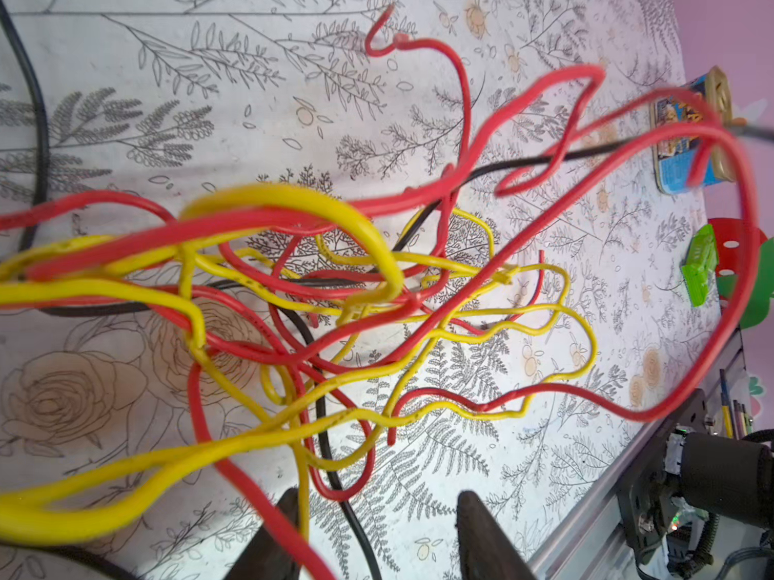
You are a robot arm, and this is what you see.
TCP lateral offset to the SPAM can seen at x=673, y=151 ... 30 cm right
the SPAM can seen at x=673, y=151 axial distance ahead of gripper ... 31 cm
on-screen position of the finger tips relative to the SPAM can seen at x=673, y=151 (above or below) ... below
